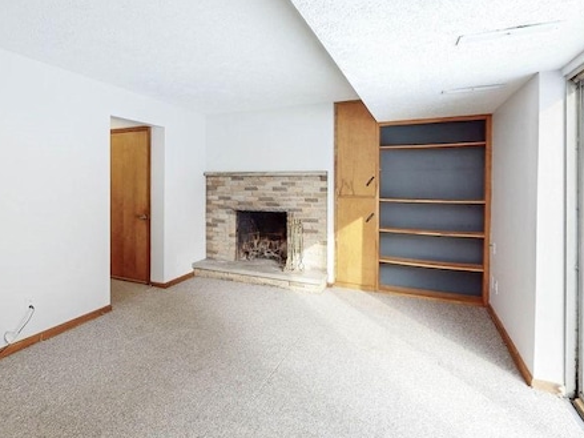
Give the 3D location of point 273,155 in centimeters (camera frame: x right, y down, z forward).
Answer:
(-28, -86, 491)

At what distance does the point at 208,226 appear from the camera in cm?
524

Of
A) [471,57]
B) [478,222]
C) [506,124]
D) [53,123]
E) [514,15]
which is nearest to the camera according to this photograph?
[514,15]

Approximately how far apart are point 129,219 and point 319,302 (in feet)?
8.65

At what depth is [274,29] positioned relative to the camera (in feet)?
7.64

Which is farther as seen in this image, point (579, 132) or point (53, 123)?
point (53, 123)

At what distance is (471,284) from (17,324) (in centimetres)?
454

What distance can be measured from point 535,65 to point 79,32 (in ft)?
9.40

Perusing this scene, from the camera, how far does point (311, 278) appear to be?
177 inches

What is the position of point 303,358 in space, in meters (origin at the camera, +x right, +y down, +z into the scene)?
(0.07, 1.04, 2.75)

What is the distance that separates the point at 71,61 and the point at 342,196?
3.24m

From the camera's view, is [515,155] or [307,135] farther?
[307,135]

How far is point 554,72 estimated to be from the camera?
2511 millimetres

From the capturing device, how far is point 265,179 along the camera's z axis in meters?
4.93

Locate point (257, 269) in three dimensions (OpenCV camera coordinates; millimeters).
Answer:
(-480, 668, 4793)

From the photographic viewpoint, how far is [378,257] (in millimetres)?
4617

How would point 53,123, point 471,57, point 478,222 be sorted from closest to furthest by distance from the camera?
point 471,57 < point 53,123 < point 478,222

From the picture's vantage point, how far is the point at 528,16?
1.78 meters

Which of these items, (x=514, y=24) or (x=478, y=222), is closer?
(x=514, y=24)

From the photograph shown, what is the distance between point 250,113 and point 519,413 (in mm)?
4142

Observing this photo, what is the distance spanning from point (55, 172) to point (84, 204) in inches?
16.7

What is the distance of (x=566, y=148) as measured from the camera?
244cm

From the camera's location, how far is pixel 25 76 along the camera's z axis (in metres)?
2.58
